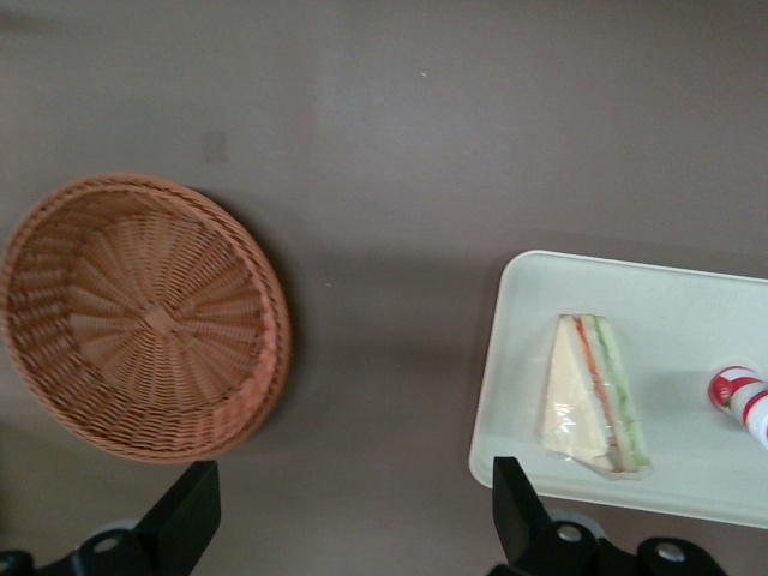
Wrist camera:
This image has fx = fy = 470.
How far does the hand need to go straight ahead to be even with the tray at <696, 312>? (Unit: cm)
28.8 centimeters
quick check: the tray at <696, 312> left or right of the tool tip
right
